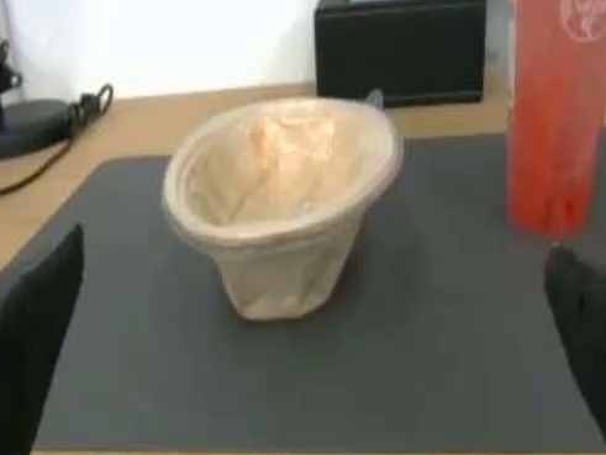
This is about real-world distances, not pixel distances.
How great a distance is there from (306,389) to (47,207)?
1.152 feet

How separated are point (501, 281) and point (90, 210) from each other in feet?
1.18

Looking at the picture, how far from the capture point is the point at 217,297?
0.41m

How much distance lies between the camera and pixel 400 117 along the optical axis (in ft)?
2.30

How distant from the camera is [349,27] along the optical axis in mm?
705

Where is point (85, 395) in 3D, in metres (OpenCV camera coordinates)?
(-0.124, 0.072, 0.332)

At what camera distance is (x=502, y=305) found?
36.8 cm

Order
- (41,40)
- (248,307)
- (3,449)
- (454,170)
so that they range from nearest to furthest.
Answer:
(3,449)
(248,307)
(454,170)
(41,40)

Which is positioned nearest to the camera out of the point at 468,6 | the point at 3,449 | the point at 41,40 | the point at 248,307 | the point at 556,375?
the point at 3,449

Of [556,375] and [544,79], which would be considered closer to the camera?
[556,375]

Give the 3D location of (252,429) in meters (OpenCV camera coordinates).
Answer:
(-0.026, 0.077, 0.300)

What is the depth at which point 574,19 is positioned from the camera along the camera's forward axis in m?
0.38

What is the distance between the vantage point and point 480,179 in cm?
52.6

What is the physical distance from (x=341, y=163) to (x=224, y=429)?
0.646ft

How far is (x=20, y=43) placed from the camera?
2.932ft

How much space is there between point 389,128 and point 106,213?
0.27 metres

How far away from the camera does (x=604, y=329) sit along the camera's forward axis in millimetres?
109

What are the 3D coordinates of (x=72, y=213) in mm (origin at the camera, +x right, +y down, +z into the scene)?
(-213, -9, 540)

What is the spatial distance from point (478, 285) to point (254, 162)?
17.8cm

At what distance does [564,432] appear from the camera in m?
0.28

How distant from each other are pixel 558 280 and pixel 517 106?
0.32m

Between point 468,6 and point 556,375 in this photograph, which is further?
point 468,6

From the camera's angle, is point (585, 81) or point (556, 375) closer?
point (556, 375)
